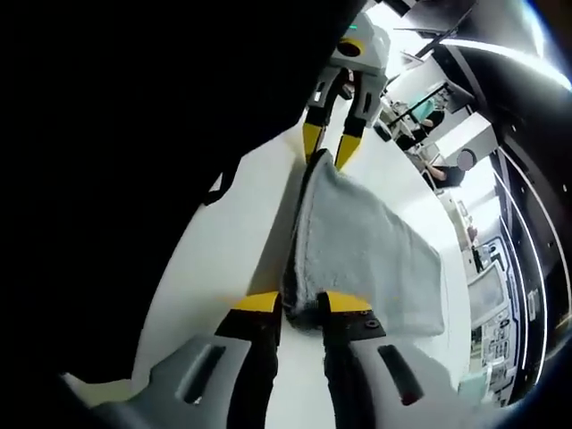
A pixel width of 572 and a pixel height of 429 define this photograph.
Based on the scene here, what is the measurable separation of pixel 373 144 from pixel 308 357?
1.674ft

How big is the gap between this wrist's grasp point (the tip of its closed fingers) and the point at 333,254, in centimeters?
6.1

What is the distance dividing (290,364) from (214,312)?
74mm

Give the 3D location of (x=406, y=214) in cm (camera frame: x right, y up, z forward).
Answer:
(25.1, -1.5, 38.4)

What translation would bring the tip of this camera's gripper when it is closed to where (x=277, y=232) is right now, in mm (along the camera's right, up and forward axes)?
(-29, 33, 41)

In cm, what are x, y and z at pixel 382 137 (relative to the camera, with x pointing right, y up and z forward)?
(29.3, 24.3, 56.6)

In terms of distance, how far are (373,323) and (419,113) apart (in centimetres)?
204.3

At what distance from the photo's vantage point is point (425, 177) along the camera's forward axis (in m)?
1.786

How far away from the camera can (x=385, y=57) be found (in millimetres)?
141

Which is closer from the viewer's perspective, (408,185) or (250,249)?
(250,249)

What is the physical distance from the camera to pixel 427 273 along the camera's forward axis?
297mm

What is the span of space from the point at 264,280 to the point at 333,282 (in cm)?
6.5

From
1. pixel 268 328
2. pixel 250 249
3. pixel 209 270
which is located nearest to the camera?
pixel 268 328

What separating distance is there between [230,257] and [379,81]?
0.247m

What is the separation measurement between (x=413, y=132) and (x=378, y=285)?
249.8 cm

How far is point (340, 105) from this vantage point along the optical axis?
0.495 m

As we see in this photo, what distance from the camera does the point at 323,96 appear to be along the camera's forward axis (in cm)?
20.0

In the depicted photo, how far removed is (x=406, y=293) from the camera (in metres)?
0.226

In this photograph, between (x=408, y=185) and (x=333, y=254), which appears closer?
(x=333, y=254)

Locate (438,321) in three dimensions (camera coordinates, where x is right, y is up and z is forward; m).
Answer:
(0.299, -0.239, 0.260)

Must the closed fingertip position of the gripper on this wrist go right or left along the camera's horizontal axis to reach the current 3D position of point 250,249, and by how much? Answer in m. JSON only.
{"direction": "left", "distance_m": 0.048}

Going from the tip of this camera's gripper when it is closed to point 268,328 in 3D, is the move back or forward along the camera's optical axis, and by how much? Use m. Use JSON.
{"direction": "back", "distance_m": 0.057}

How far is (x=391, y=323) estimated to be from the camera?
0.596ft

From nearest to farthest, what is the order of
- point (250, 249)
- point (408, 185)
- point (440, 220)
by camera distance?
point (250, 249)
point (408, 185)
point (440, 220)

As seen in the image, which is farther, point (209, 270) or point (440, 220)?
point (440, 220)

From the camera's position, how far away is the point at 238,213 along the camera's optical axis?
15.5 centimetres

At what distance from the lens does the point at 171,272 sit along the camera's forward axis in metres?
0.102
